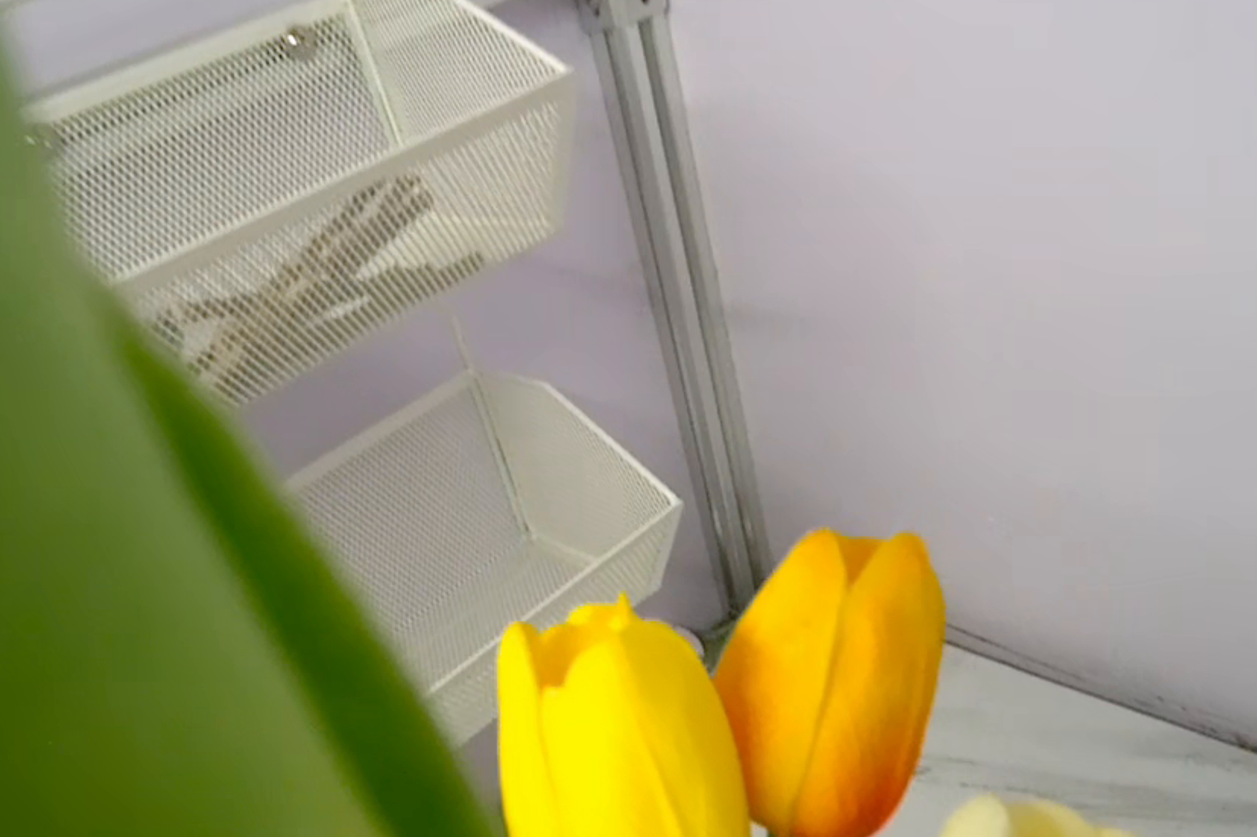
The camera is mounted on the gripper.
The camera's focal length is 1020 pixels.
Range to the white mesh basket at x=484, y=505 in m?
0.545
